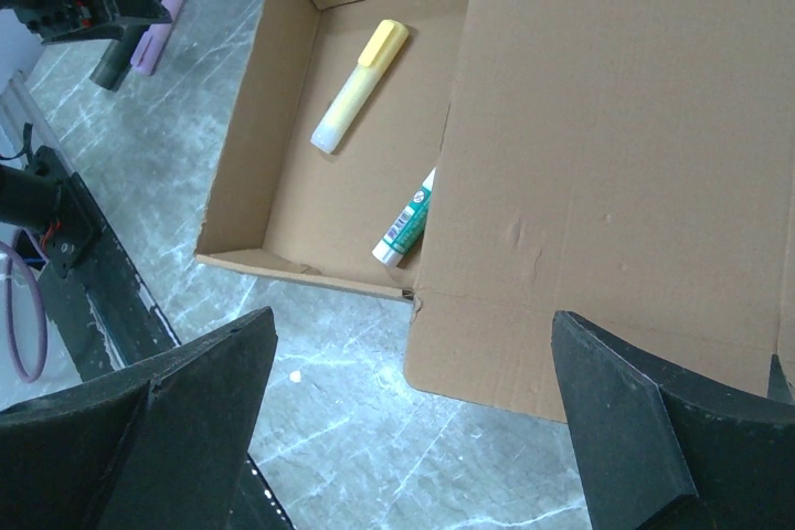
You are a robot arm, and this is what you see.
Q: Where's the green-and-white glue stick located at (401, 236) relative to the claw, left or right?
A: left
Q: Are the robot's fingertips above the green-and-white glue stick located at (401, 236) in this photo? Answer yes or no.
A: no
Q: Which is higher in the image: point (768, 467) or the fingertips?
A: the fingertips
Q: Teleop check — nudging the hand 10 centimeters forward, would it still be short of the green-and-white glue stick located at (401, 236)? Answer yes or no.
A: yes
